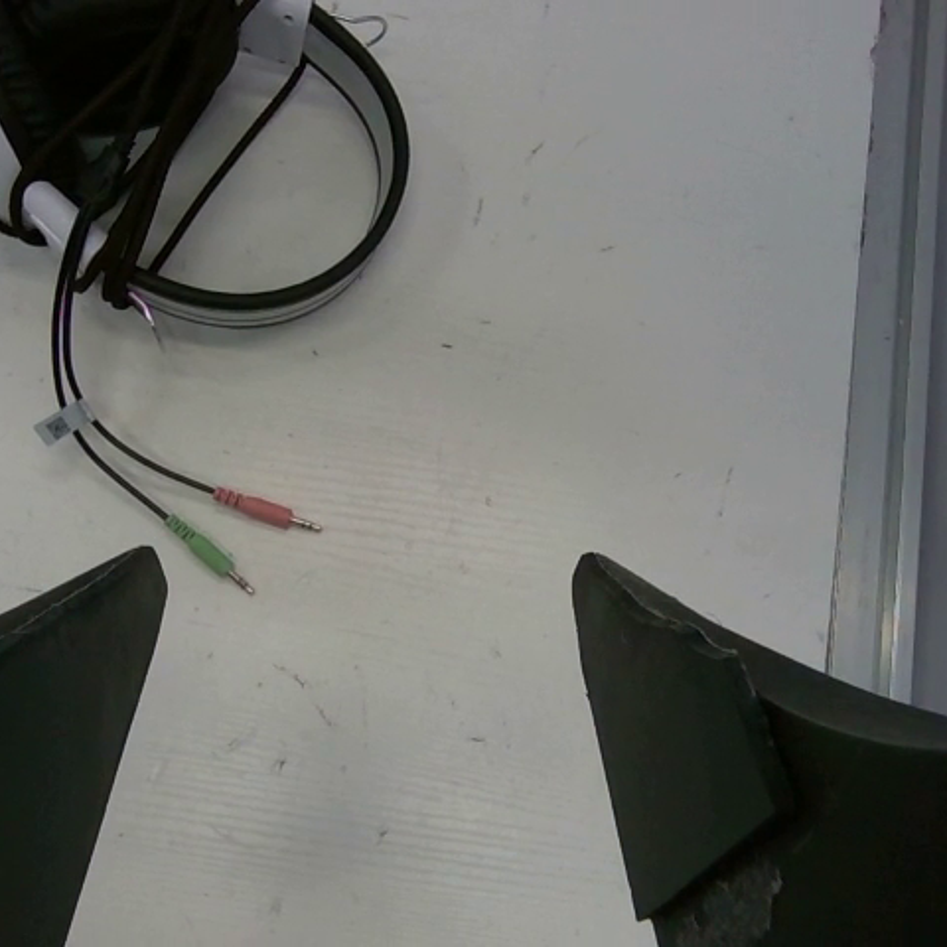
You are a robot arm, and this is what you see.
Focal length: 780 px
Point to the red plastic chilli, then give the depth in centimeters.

This image doesn't seem to have a red plastic chilli in it.

would 4.7 centimetres of forward travel leave the gripper short of the green plug at (202, 547)

Yes

